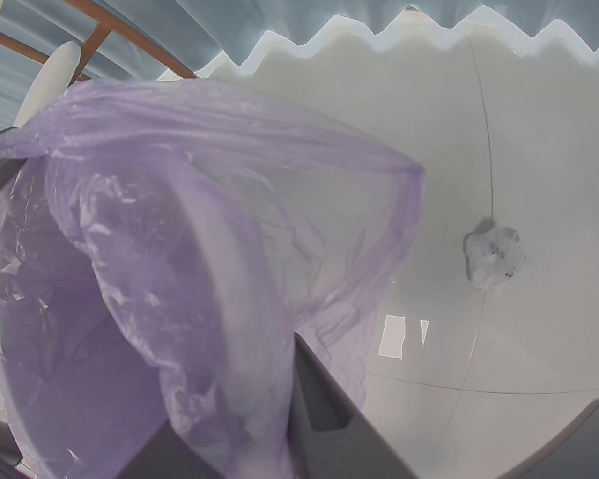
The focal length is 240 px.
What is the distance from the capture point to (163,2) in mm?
381

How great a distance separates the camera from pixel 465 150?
1.351 feet

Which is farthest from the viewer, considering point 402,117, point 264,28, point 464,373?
point 264,28

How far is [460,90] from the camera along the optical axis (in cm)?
41.5

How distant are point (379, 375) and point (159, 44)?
3.271 ft

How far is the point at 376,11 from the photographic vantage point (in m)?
0.39

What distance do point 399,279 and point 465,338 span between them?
0.17 metres

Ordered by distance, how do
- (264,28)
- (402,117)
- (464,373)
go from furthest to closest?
(264,28) → (402,117) → (464,373)

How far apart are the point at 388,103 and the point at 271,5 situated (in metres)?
0.36

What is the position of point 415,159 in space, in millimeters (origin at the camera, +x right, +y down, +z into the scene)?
(232, -151, 443)

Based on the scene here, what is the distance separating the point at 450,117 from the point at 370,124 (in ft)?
0.56

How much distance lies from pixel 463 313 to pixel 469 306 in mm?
14

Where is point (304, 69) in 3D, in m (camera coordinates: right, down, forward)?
(0.025, -0.438, 0.541)

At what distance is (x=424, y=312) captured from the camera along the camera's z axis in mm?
422

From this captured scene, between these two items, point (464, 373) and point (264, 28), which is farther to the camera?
point (264, 28)

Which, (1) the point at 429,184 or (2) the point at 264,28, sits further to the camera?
(2) the point at 264,28

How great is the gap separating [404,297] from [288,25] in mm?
660

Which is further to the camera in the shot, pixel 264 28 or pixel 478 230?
pixel 264 28

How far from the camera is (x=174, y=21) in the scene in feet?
1.47

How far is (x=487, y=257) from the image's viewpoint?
353mm

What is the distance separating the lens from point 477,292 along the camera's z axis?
0.39 m

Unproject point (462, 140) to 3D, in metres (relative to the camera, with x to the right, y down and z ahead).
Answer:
(0.330, -0.184, 0.413)

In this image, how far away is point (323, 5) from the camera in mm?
444
